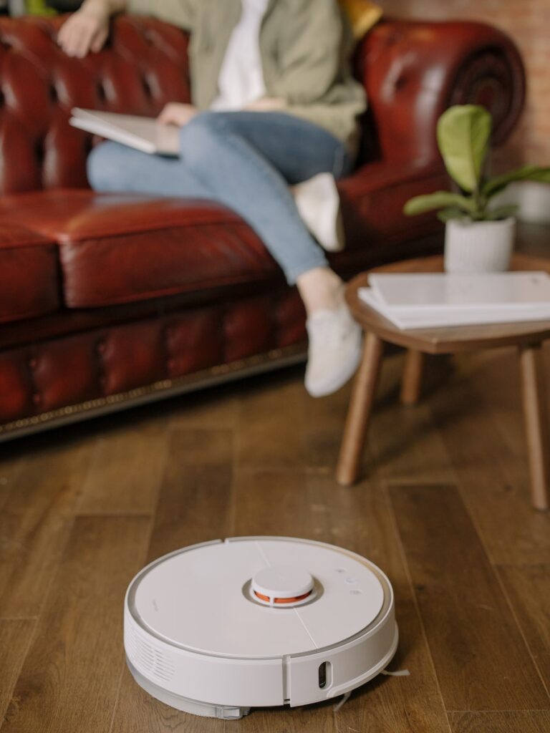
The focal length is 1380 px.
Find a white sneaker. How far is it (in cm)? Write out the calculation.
Position in the image: (331, 350)
Opposite edges: (322, 396), (342, 303)
Span in pixels = √((342 − 322)² + (396 − 303)²) = 95 px
Real span ≈ 18.5 cm
Depth = focal length × real span ÷ span in pixels = 1380 × 18.5 ÷ 95 = 268.7 cm
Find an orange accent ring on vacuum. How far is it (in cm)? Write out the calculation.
Position in the image: (281, 600)
Opposite edges: (253, 593), (309, 595)
Span in pixels = √((309 − 253)² + (595 − 593)²) = 56 px
Real span ≈ 8.0 cm
Depth = focal length × real span ÷ span in pixels = 1380 × 8.0 ÷ 56 = 197.1 cm
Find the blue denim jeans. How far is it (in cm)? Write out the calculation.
Position in the image: (235, 175)
Opposite edges: (92, 151), (345, 173)
Span in pixels = √((345 − 92)² + (173 − 151)²) = 254 px
Real span ≈ 53.2 cm
Depth = focal length × real span ÷ span in pixels = 1380 × 53.2 ÷ 254 = 289.0 cm
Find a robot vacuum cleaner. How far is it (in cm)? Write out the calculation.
Position in the image: (258, 624)
Opposite edges: (124, 636), (392, 615)
Span in pixels = √((392 − 124)² + (636 − 615)²) = 269 px
Real span ≈ 38.4 cm
Depth = focal length × real span ÷ span in pixels = 1380 × 38.4 ÷ 269 = 197.0 cm
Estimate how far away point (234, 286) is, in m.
2.88
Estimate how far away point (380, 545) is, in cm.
234.2
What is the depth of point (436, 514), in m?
2.44
